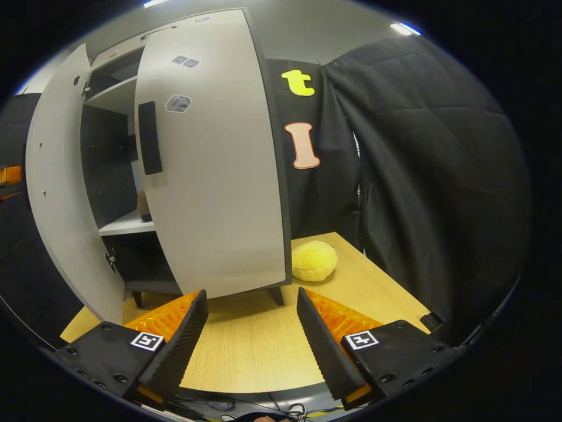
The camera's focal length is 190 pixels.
- Please report the distance between the lens and point [383, 254]. Reply in plain English.
- About 85.9cm.
- In three-dimensional space, how far apart are point [350, 129] and point [278, 275]? Reply in plain English.
- Straight line: 96.3cm.
- Which is farther out, the inner shelf at [129, 224] or point [322, 105]? Reply in plain English.
- Point [322, 105] is the farther one.
- For the log: distance between the inner shelf at [129, 224] and the wooden table at [251, 351]? Reply in plain English.
- Roughly 47.0cm in a straight line.
- From this vantage point, how far off is the wooden table at [251, 351]? Reply in plain English.
- Close to 31.1cm.
